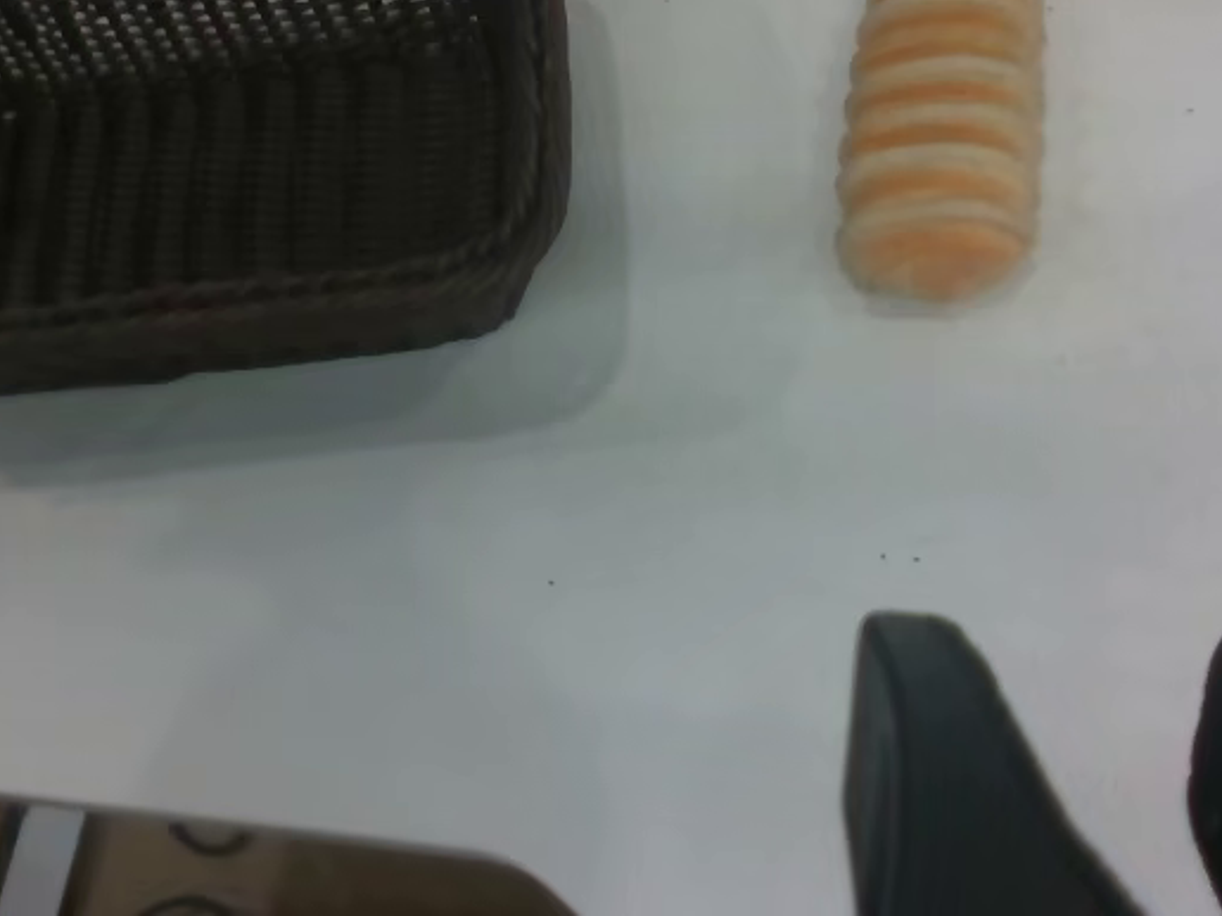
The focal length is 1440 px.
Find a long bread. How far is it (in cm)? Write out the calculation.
Location: (943, 110)
Endpoints: (845, 109), (1041, 119)
Span in pixels = √((1041 - 845)² + (119 - 109)²) = 196 px
True span ≈ 6.3 cm
Distance = focal length × true span / span in pixels = 1440 × 6.3 / 196 = 46.3 cm
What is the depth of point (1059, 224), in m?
0.486
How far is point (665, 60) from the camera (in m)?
0.557
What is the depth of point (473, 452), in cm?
49.5
